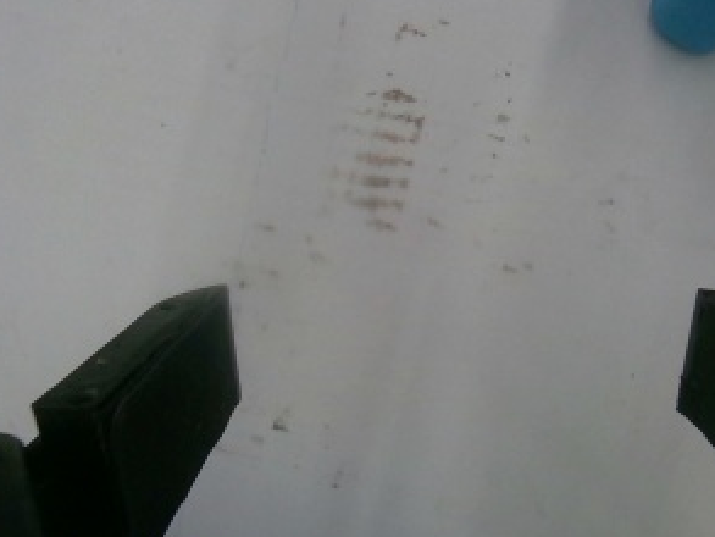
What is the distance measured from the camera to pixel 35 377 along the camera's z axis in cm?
29.6

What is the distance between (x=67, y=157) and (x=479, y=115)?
0.713 feet

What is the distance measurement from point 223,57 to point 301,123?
0.176 ft

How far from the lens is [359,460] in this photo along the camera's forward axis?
0.28m

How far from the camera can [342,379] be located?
276mm

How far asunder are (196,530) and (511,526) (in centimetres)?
16.6

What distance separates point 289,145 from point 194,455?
0.22 m

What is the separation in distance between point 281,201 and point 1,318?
0.538 feet

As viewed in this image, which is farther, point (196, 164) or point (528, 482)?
point (196, 164)

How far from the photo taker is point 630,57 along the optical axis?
257 millimetres

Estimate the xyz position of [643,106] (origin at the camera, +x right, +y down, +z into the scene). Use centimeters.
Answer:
(14.4, -8.2, 25.6)

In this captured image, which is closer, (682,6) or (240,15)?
(682,6)

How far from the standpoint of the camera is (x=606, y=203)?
0.26 meters

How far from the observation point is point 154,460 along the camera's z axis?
7.0 cm

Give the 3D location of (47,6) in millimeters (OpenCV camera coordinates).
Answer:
(-162, -138, 295)

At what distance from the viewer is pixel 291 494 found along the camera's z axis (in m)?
0.28

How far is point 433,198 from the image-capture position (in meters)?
0.27

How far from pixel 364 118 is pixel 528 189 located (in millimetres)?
91

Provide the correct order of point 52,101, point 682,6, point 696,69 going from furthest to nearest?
point 52,101, point 696,69, point 682,6

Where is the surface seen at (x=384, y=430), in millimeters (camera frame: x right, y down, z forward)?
(14, 84, 273)

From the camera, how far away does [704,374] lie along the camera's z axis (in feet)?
0.26

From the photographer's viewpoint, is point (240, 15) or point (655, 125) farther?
point (240, 15)

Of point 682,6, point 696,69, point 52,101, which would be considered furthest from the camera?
point 52,101
